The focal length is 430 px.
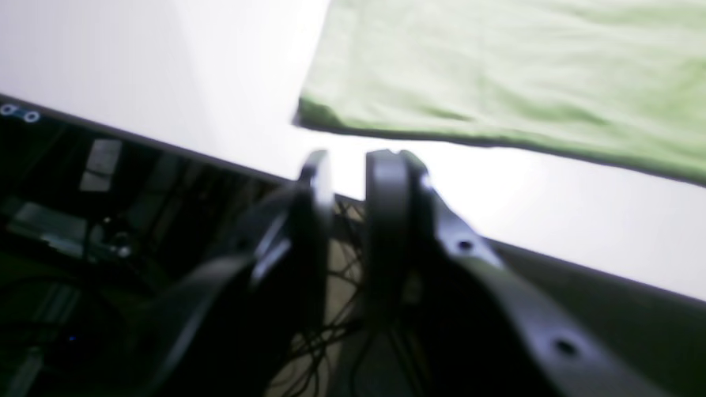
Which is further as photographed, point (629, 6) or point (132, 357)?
point (629, 6)

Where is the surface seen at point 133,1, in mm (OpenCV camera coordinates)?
(-146, -131, 289)

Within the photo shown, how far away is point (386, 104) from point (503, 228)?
0.321 ft

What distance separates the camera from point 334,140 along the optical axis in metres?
0.244

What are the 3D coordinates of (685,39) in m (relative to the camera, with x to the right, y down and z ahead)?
(0.243, -0.116, 0.312)

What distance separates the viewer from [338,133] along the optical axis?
24.7 cm

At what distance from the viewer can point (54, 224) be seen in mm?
661

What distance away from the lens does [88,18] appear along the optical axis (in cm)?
27.8

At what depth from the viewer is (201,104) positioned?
0.250 meters

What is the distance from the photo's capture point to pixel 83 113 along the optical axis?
24.1cm

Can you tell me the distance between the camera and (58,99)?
24.4 centimetres

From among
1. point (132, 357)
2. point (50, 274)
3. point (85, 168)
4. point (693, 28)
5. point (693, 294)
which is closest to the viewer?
point (132, 357)

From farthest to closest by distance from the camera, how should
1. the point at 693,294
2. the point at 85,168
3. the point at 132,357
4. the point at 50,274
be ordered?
the point at 50,274
the point at 85,168
the point at 693,294
the point at 132,357

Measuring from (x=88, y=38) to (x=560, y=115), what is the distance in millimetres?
295

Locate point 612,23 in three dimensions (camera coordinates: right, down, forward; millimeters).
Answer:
(188, -127, 312)

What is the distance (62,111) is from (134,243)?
19.11 inches

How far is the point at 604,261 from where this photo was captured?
22.1cm

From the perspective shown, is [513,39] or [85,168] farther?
[85,168]

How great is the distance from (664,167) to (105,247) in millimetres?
690

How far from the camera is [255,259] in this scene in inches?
3.26

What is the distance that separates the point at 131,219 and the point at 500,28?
61.4 cm

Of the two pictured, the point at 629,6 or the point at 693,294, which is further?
the point at 629,6

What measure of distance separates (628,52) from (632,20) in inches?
1.44
